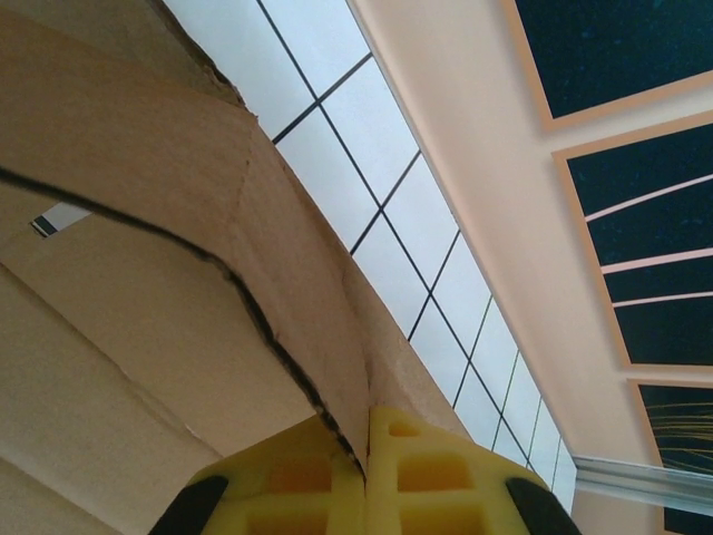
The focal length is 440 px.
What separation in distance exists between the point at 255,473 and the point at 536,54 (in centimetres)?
40.4

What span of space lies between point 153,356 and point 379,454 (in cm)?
17.8

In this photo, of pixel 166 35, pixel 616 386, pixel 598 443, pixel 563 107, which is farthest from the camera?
pixel 598 443

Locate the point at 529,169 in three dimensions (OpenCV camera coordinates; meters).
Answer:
(0.175, -0.100, 0.438)

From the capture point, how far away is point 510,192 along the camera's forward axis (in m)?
0.462

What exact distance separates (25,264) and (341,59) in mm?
270

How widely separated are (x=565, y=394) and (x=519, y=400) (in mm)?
140

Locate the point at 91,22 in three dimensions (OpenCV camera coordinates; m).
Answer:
(-0.126, -0.119, 0.209)

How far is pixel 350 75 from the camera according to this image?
1.177 ft

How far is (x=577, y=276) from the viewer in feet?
1.644

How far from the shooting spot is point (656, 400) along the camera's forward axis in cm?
58.4

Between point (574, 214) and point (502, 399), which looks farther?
point (502, 399)

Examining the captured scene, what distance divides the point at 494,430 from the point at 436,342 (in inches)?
6.12

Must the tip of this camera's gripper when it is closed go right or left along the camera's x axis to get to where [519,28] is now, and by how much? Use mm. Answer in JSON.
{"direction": "right", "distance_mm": 134}

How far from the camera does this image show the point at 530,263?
51.4 cm

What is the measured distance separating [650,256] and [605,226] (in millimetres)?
56

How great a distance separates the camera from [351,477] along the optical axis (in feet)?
0.213

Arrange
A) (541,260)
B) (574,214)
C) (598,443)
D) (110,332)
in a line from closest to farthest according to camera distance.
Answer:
(110,332), (574,214), (541,260), (598,443)

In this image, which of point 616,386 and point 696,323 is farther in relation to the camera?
point 616,386

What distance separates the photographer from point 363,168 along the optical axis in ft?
1.183

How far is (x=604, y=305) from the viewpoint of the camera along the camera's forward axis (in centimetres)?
51.3

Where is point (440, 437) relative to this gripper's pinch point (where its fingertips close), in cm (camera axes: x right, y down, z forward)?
(1.4, -0.5, -1.7)

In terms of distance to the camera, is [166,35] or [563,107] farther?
[563,107]

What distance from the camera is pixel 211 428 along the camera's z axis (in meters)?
0.235

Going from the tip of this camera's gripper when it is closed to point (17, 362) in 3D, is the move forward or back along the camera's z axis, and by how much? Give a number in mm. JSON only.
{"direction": "forward", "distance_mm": 82}

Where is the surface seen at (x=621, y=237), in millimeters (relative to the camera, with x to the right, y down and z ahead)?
(272, -33, 446)

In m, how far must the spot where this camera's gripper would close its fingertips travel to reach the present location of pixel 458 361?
0.372
